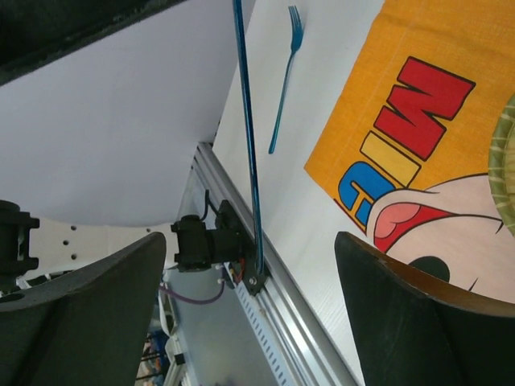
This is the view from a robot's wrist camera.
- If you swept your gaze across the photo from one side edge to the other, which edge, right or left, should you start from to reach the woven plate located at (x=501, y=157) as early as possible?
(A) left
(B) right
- (B)
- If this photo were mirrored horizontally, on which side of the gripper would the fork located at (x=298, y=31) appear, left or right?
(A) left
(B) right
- (A)
